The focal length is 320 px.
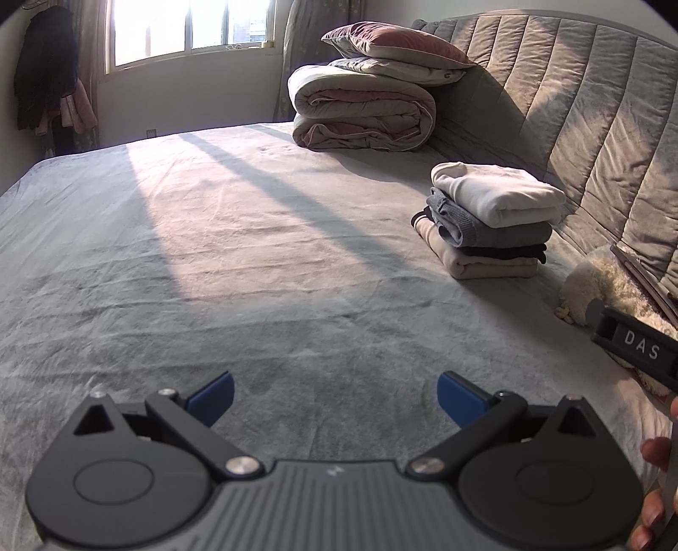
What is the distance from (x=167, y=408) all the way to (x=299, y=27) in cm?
245.5

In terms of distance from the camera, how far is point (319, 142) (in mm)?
955

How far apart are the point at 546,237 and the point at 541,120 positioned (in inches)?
19.13

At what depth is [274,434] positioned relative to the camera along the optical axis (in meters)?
0.259

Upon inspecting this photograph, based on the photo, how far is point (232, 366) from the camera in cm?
31.1

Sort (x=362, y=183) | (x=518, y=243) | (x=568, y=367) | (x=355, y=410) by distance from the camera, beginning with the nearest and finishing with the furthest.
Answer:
(x=355, y=410)
(x=568, y=367)
(x=518, y=243)
(x=362, y=183)

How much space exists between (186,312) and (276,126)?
1.186 meters

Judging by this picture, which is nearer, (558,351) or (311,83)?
(558,351)

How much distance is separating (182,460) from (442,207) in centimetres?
44.9

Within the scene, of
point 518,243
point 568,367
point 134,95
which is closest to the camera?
point 568,367

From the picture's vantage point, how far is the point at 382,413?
0.282 meters

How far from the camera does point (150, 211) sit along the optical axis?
1.899 feet

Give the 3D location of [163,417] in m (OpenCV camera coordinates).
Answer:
(-0.049, 0.034, 0.076)

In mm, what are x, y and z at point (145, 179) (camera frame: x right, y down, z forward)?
(-534, -338, 738)

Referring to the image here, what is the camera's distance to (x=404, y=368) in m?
0.325

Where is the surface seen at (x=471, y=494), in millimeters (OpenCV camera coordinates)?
(27, 39, 50)

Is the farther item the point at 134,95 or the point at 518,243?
the point at 134,95

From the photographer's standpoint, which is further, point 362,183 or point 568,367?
point 362,183

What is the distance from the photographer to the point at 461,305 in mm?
410

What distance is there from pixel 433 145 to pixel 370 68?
14.54 inches

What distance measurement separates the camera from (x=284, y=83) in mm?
1892

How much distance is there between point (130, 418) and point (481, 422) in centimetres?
10.6

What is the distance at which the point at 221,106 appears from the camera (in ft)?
6.566
